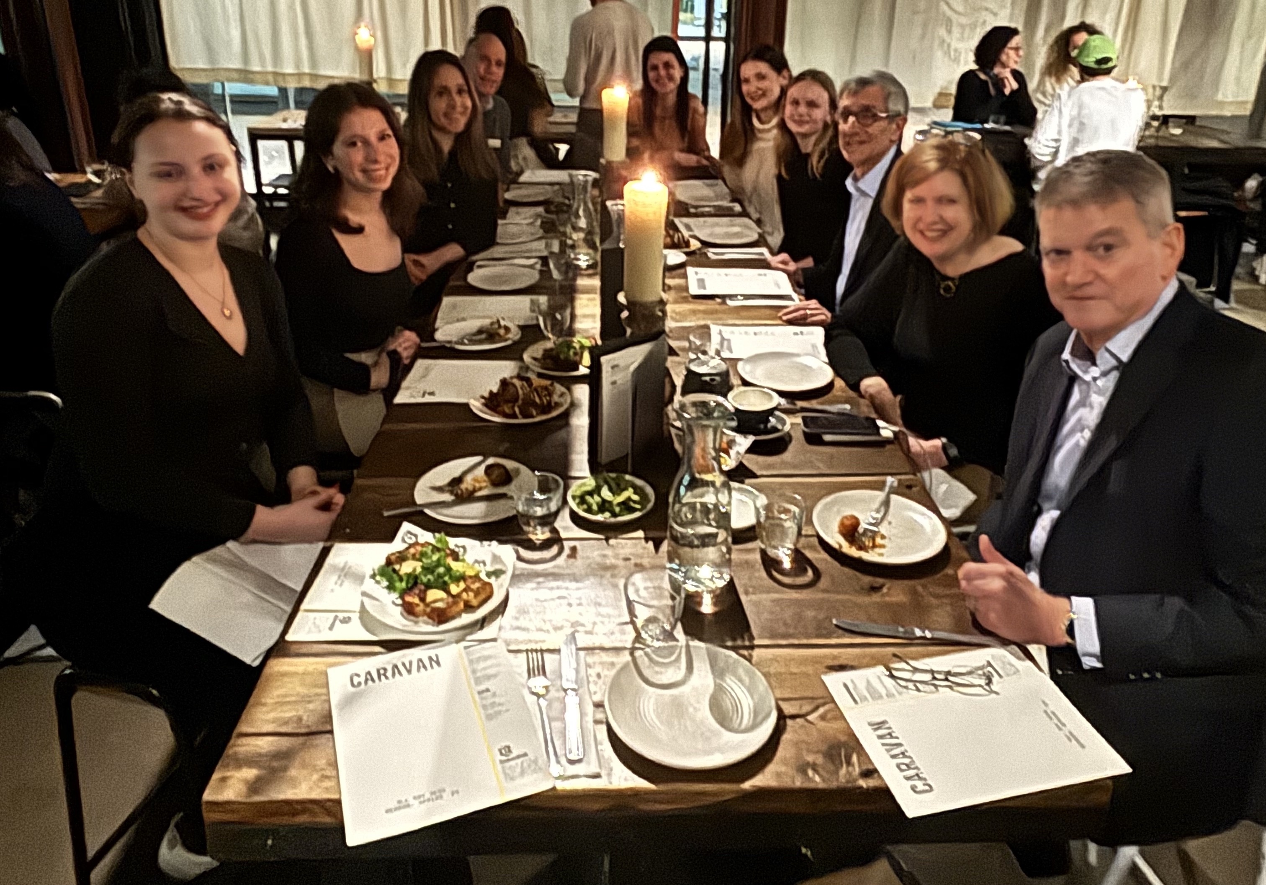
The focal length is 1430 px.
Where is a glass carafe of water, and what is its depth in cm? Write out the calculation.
Pixel: (701, 508)
Endpoints: (701, 394), (701, 609)
Span in the image = 609 - 394 = 215 px
Actual span ~ 27.3 cm
Depth = focal length * actual span / span in the image = 1430 * 27.3 / 215 = 181.6 cm
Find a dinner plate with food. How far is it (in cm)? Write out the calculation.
Pixel: (438, 585)
Endpoints: (361, 602), (513, 568)
Span in the image = sqrt((513 - 361)**2 + (602 - 568)**2) = 156 px
Actual span ~ 19.2 cm
Depth = focal length * actual span / span in the image = 1430 * 19.2 / 156 = 176.0 cm
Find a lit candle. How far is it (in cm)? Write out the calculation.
Pixel: (644, 238)
Endpoints: (642, 301), (646, 172)
Span in the image = sqrt((646 - 642)**2 + (301 - 172)**2) = 129 px
Actual span ~ 20.2 cm
Depth = focal length * actual span / span in the image = 1430 * 20.2 / 129 = 223.9 cm
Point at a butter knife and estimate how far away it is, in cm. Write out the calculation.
Pixel: (918, 633)
Endpoints: (832, 622), (1012, 643)
Span in the image = sqrt((1012 - 832)**2 + (643 - 622)**2) = 181 px
Actual span ~ 21.7 cm
Depth = focal length * actual span / span in the image = 1430 * 21.7 / 181 = 171.4 cm
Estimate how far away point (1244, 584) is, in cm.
182.7
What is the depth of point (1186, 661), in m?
1.844
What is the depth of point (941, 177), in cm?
266.3
